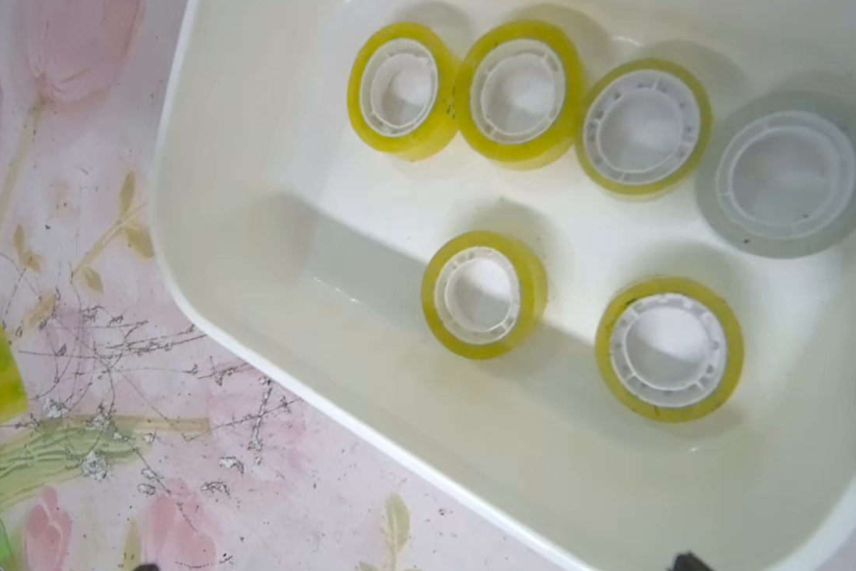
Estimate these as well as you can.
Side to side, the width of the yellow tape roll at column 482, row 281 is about 1.9 inches.
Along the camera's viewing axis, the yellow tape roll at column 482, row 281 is 8.7 inches out.
